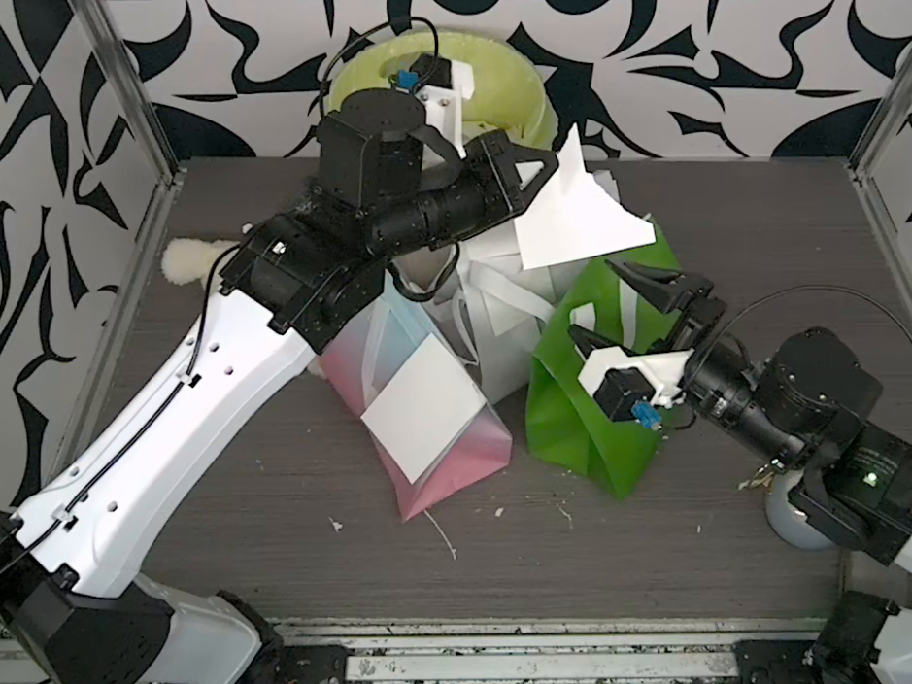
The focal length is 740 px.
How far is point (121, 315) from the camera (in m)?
1.107
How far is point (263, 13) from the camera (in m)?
1.067
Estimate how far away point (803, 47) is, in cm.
112.1
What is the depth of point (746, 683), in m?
0.747
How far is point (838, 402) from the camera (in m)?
0.481
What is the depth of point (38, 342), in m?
0.949
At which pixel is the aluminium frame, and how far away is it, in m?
(689, 663), 0.767 m
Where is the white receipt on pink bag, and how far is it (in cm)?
(422, 409), 78.3 cm
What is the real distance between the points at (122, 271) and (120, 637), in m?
0.848
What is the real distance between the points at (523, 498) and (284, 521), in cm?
28.3
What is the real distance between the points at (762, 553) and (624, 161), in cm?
67.2
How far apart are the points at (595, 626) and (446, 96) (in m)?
0.601
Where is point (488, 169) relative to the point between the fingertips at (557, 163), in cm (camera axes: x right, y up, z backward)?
-6.1, -1.3, 8.6
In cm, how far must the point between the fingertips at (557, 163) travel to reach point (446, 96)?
11.7
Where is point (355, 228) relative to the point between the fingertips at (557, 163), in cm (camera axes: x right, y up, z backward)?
-14.9, -5.9, 15.4
